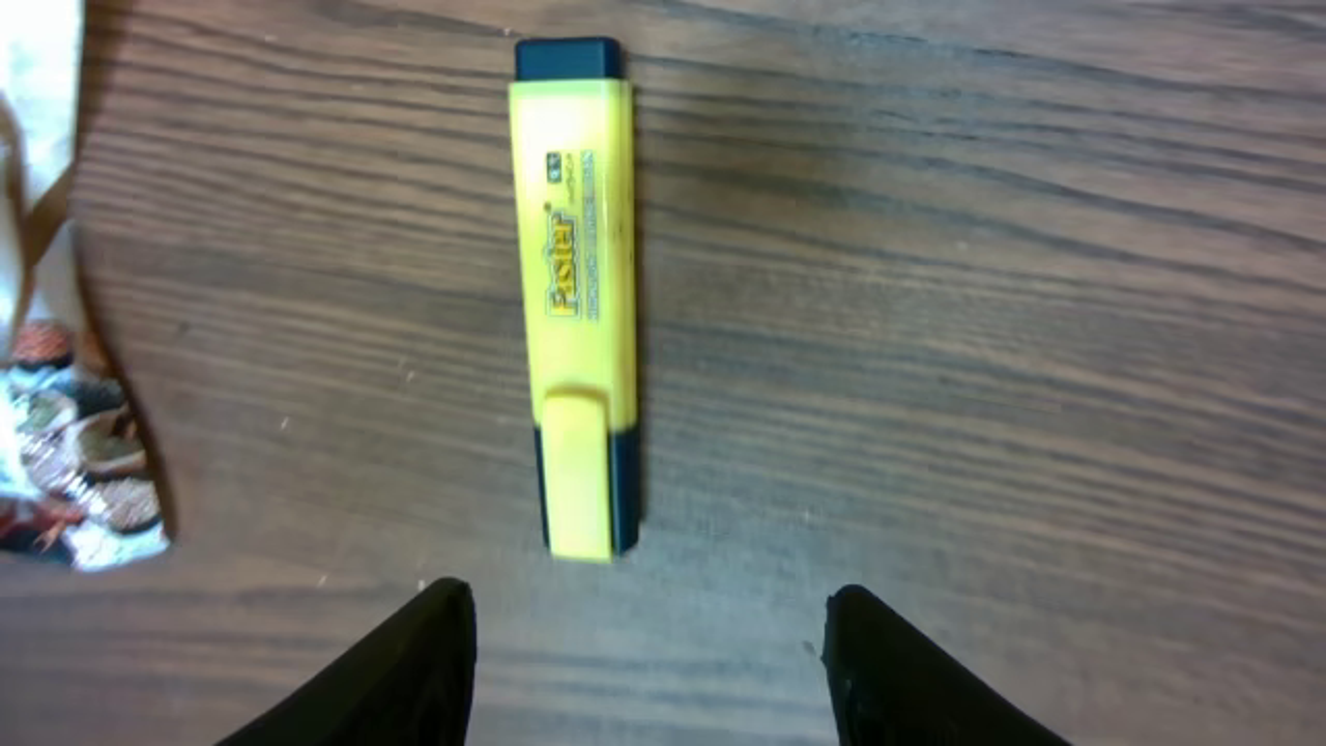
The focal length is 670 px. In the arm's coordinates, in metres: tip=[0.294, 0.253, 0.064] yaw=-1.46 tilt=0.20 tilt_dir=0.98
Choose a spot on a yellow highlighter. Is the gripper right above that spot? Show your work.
Yellow highlighter: at (568, 90)
Where the gripper would land: (704, 425)
Gap right in the image ~ -0.028 m
Gap up in the image ~ 0.076 m
Image right, in the arm's axes = (cos(yaw), sin(yaw)) = (cos(-1.46), sin(-1.46)) = (0.111, -0.994)
Image up, in the arm's axes = (-sin(yaw), cos(yaw)) = (0.994, 0.111)
Move = gap right * image right + gap up * image up = -0.028 * (0.111, -0.994) + 0.076 * (0.994, 0.111) = (0.072, 0.036) m
Target = tip + move = (0.294, 0.253) + (0.072, 0.036) = (0.366, 0.289) m
Distance to move = sqrt(0.072**2 + 0.036**2) = 0.080 m
Lined up (within 0.02 m)? 0.080 >= 0.02, so no
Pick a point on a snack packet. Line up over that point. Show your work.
Snack packet: at (79, 504)
Where the gripper would land: (704, 425)
Gap right in the image ~ -0.176 m
Gap up in the image ~ -0.032 m
Image right, in the arm's axes = (cos(yaw), sin(yaw)) = (cos(-1.46), sin(-1.46)) = (0.111, -0.994)
Image up, in the arm's axes = (-sin(yaw), cos(yaw)) = (0.994, 0.111)
Move = gap right * image right + gap up * image up = -0.176 * (0.111, -0.994) + (-0.032) * (0.994, 0.111) = (-0.051, 0.171) m
Target = tip + move = (0.294, 0.253) + (-0.051, 0.171) = (0.243, 0.424) m
Distance to move = sqrt((-0.051)**2 + 0.171**2) = 0.178 m
Already lined up (within 0.02 m)? 0.178 >= 0.02, so no
